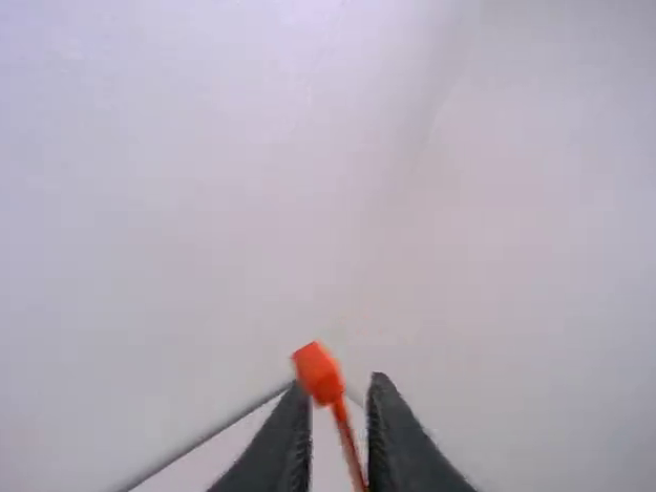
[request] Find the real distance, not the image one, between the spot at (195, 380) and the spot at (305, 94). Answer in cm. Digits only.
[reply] 43.4
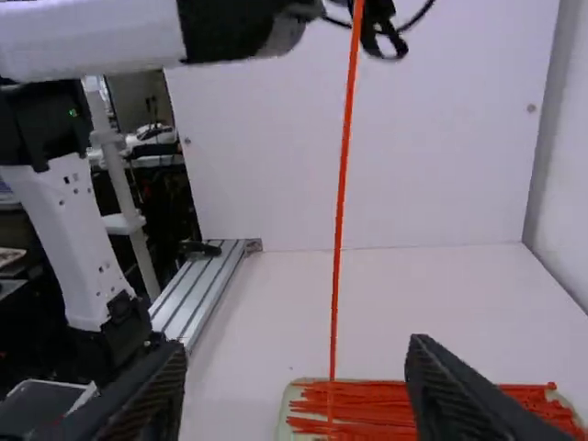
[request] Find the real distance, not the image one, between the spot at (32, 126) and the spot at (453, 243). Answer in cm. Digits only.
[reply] 81.5
